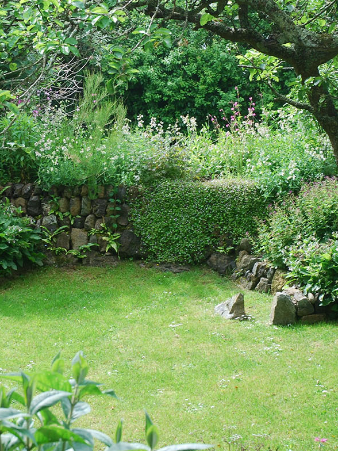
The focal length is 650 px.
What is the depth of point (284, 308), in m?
6.711
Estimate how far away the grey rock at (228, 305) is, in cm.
701.6
